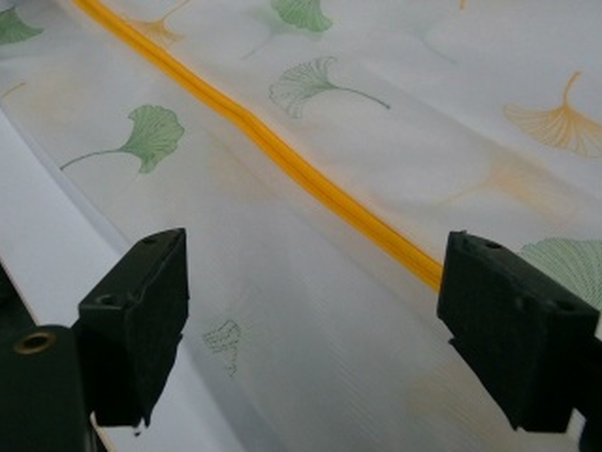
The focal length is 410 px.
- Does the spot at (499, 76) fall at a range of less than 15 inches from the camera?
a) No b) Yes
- b) Yes
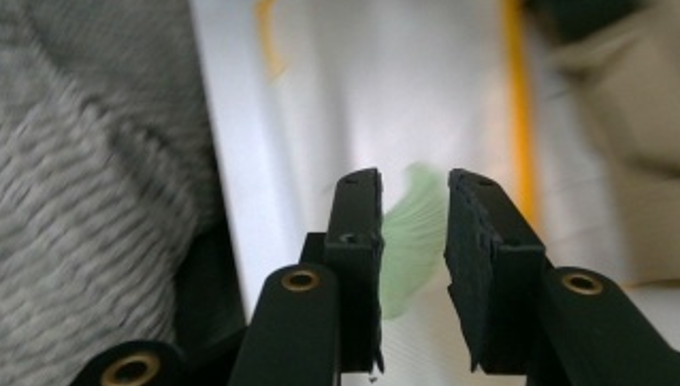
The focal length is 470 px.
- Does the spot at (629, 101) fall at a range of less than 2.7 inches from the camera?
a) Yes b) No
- b) No
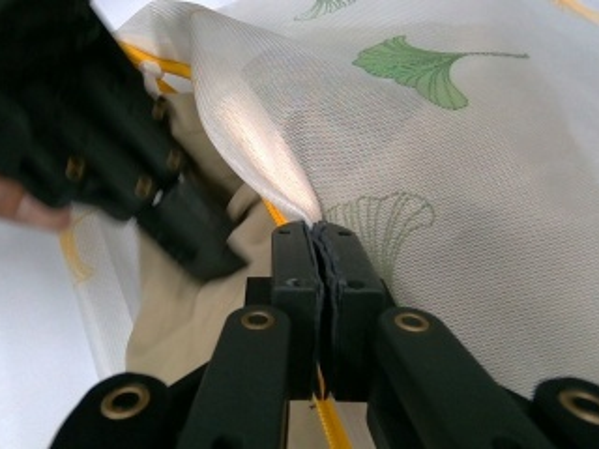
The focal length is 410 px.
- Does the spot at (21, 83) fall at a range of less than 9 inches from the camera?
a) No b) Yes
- b) Yes
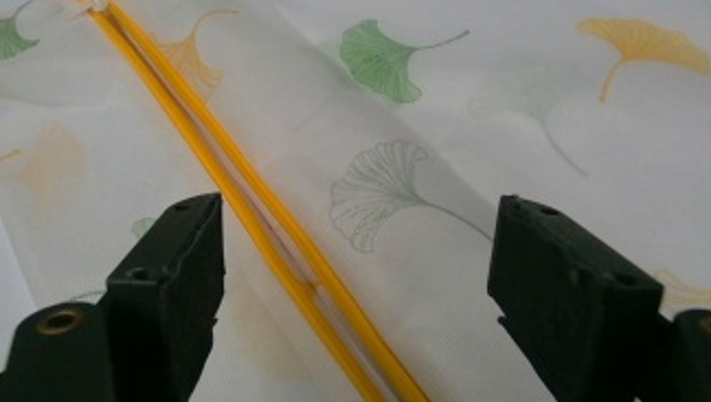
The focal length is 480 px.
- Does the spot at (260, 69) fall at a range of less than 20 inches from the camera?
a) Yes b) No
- a) Yes
